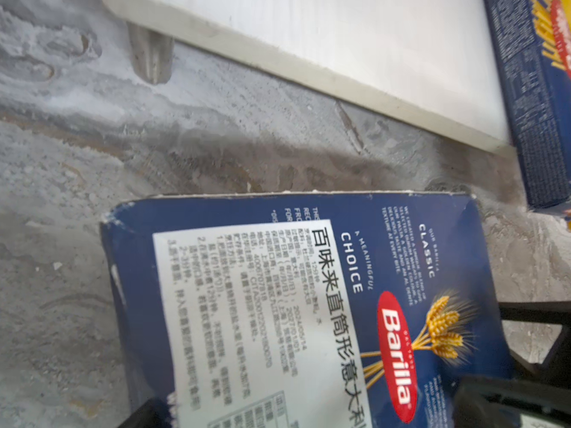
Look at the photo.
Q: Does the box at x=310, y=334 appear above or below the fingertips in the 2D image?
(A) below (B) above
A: B
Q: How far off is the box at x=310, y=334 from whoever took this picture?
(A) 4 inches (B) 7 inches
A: A
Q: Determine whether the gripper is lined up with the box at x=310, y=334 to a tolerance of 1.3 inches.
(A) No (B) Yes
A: B
